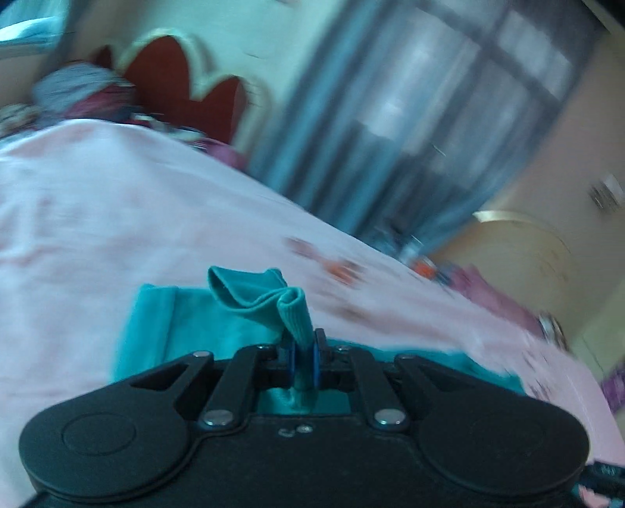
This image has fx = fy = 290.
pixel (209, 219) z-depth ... 34.9 cm
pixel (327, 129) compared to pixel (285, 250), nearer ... Pixel (285, 250)
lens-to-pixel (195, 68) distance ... 126.6 cm
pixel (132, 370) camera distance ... 17.2 cm
